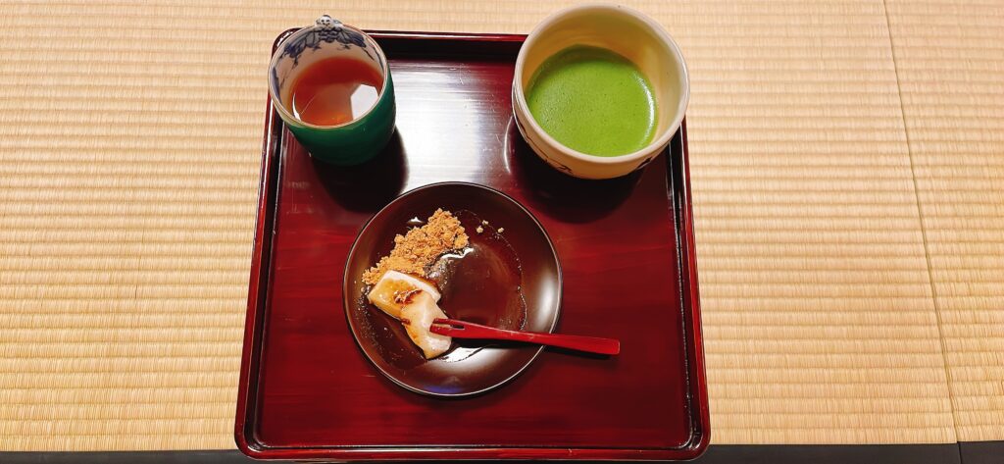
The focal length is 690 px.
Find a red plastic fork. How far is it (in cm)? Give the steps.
Pixel: (526, 336)
Edges: (430, 327), (620, 348)
Apparent size = sqrt((620 - 430)**2 + (348 - 327)**2) = 191 px
Physical size ~ 12.4 cm
Depth = focal length * physical size / apparent size = 690 * 12.4 / 191 = 44.8 cm
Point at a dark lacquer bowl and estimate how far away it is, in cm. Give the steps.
Pixel: (463, 354)
Edges: (382, 373), (529, 212)
Apparent size = sqrt((529 - 382)**2 + (373 - 212)**2) = 218 px
Physical size ~ 14.5 cm
Depth = focal length * physical size / apparent size = 690 * 14.5 / 218 = 45.9 cm
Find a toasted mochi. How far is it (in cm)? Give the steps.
Pixel: (398, 289)
Edges: (367, 297), (433, 285)
Apparent size = sqrt((433 - 367)**2 + (297 - 285)**2) = 67 px
Physical size ~ 4.5 cm
Depth = focal length * physical size / apparent size = 690 * 4.5 / 67 = 46.3 cm
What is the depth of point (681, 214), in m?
0.48
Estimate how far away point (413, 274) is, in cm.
46.2
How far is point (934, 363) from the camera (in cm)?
52.8
